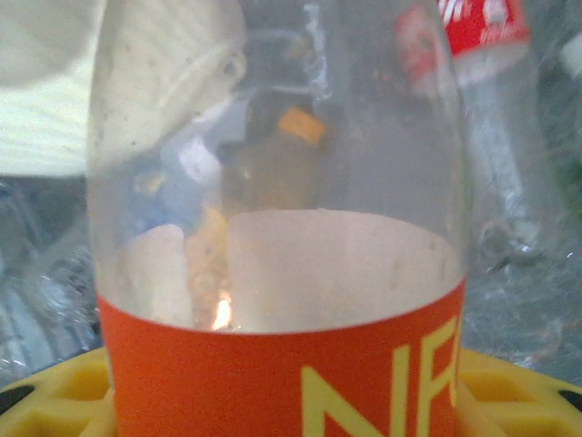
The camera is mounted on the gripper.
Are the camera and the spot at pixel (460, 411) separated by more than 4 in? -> no
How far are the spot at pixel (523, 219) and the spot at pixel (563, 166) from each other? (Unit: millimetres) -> 41 mm
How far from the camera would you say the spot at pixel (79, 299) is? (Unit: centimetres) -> 30.2 cm
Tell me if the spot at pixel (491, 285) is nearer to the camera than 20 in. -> yes
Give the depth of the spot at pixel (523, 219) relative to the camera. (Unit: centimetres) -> 22.9 cm
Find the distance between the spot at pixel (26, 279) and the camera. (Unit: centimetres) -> 31.3 cm
